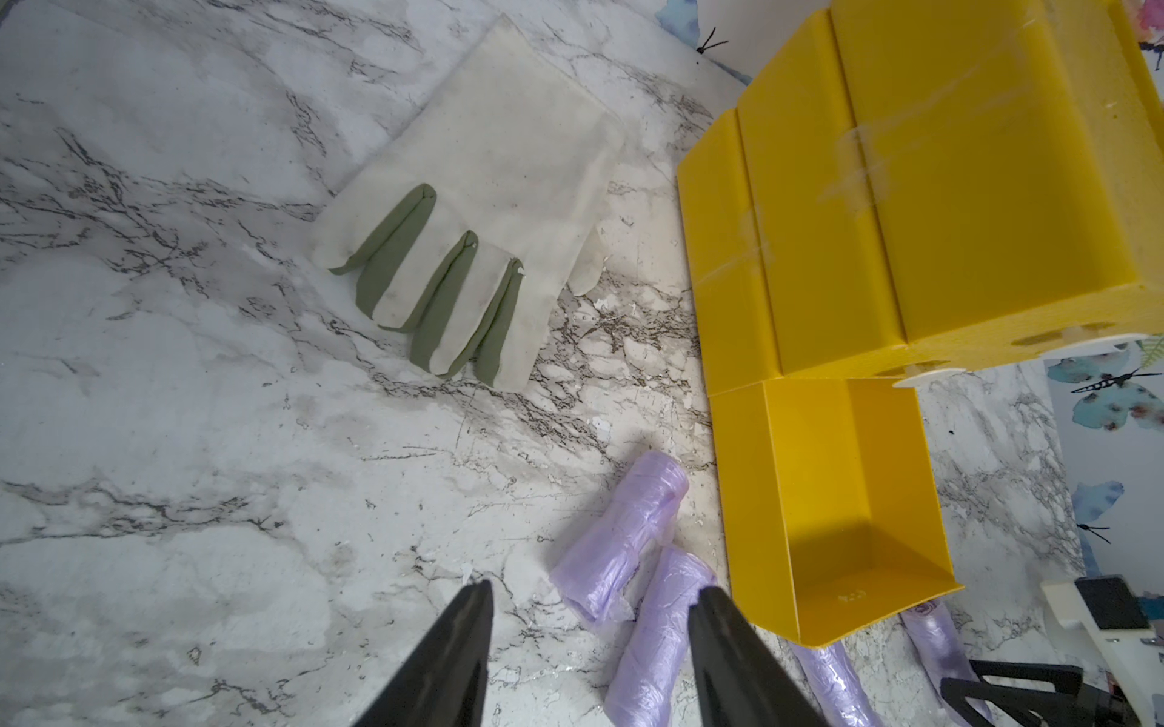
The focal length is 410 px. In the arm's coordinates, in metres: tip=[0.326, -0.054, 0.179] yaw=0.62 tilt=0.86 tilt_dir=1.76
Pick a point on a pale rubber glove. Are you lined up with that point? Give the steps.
Pale rubber glove: pixel (499, 168)
Where the gripper would land if lowered straight down: (465, 542)
Offset right in the picture ≈ 0.003 m
Offset up in the picture ≈ 0.238 m
Picture right, in the arm's axes = (cos(yaw), sin(yaw)) = (cos(0.62), sin(0.62)) = (0.814, 0.581)
Picture up, in the arm's axes = (-sin(yaw), cos(yaw)) = (-0.581, 0.814)
Move = offset right × picture right + offset up × picture up = 0.003 × (0.814, 0.581) + 0.238 × (-0.581, 0.814) = (-0.136, 0.195) m
Target = tip + move = (0.326, -0.054) + (-0.136, 0.195) = (0.190, 0.141) m
Distance to move = √((-0.136)² + 0.195²) = 0.238 m
Lined up (within 0.02 m)? 0.238 ≥ 0.02, so no
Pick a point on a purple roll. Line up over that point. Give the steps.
Purple roll: pixel (592, 574)
Where the gripper would land if lowered straight down: (465, 542)
Offset right in the picture ≈ 0.067 m
Offset up in the picture ≈ -0.016 m
Picture right, in the arm's axes = (cos(yaw), sin(yaw)) = (cos(0.62), sin(0.62)) = (0.814, 0.581)
Picture up, in the arm's axes = (-sin(yaw), cos(yaw)) = (-0.581, 0.814)
Move = offset right × picture right + offset up × picture up = 0.067 × (0.814, 0.581) + (-0.016) × (-0.581, 0.814) = (0.064, 0.026) m
Target = tip + move = (0.326, -0.054) + (0.064, 0.026) = (0.390, -0.028) m
Distance to move = √(0.064² + 0.026²) = 0.069 m
Already lined up (within 0.02 m)? 0.069 ≥ 0.02, so no
